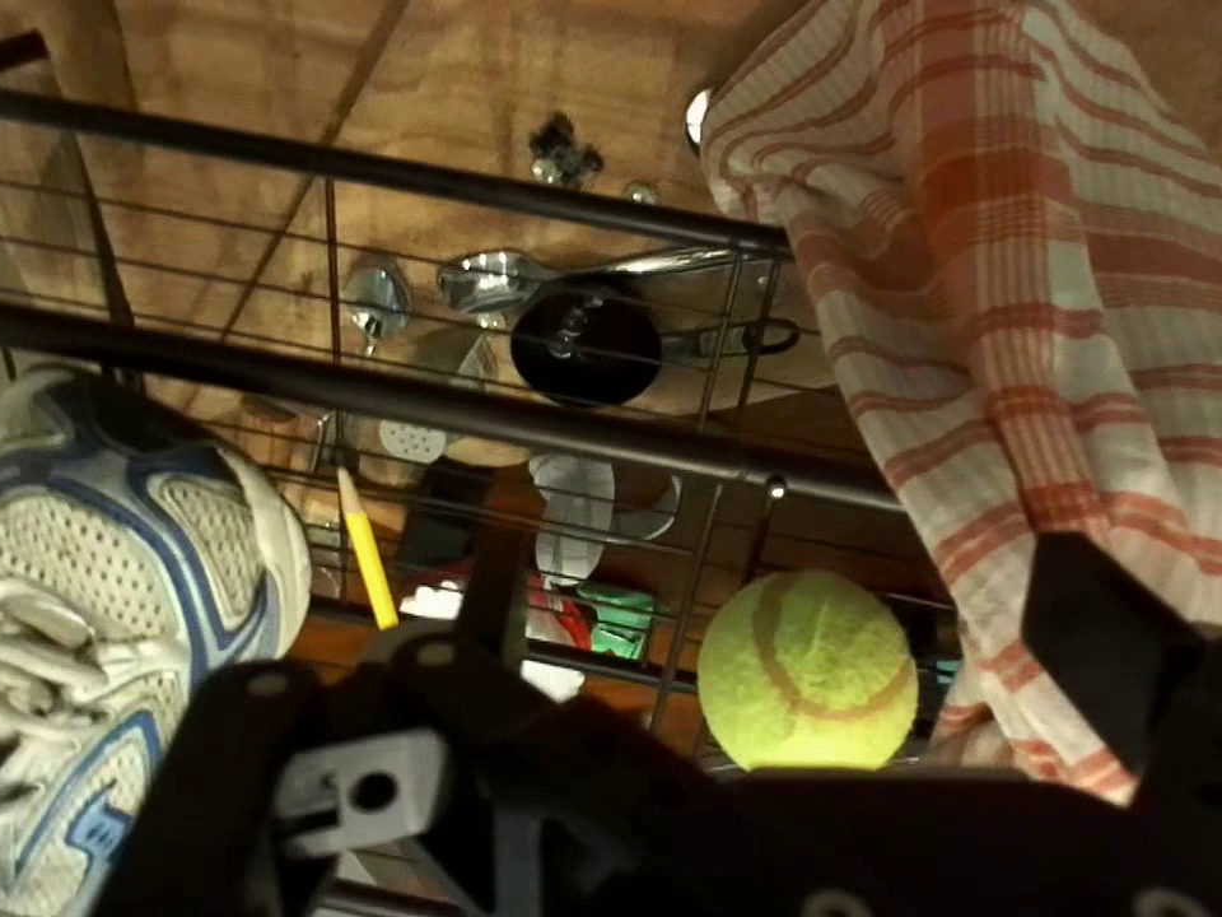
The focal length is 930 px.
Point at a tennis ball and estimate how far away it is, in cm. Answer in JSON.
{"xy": [806, 670], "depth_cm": 25.2}
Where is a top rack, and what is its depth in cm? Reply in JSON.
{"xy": [541, 422], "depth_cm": 27.1}
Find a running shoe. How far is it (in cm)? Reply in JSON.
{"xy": [82, 548], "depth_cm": 25.2}
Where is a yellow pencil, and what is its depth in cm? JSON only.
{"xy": [369, 559], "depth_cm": 31.3}
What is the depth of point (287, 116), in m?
0.549
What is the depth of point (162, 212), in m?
0.584
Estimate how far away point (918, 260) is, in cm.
34.5
